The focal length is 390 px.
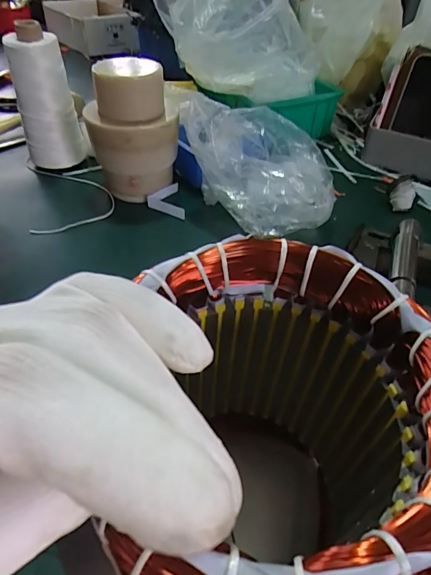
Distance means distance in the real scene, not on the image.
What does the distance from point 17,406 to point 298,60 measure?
0.662 m

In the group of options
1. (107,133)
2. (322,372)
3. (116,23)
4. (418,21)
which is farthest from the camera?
(116,23)

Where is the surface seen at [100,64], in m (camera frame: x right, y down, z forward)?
(-0.143, -0.277, 0.487)

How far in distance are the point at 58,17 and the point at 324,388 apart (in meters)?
1.237

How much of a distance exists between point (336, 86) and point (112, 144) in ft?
1.337

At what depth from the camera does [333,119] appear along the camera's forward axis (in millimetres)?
694

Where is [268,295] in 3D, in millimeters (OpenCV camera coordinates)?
(25, 4, 189)

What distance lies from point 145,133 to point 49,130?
160mm

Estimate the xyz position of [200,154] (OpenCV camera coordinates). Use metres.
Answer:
(-0.017, -0.158, 0.465)

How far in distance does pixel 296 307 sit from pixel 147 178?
1.217ft

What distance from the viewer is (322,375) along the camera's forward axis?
7.88 inches

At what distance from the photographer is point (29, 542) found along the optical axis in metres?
0.079

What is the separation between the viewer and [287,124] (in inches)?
20.12

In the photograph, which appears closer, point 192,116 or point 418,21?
point 192,116

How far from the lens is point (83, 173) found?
56.0 cm

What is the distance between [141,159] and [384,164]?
0.367 m

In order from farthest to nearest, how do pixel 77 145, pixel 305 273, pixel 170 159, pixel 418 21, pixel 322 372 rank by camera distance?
pixel 418 21, pixel 77 145, pixel 170 159, pixel 322 372, pixel 305 273

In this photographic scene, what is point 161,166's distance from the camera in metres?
0.491

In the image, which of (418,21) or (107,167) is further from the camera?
(418,21)

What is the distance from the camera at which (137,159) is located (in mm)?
472

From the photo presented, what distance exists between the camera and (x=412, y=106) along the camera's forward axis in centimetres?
57.8

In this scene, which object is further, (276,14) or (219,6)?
(219,6)

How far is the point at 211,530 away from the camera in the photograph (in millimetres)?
64
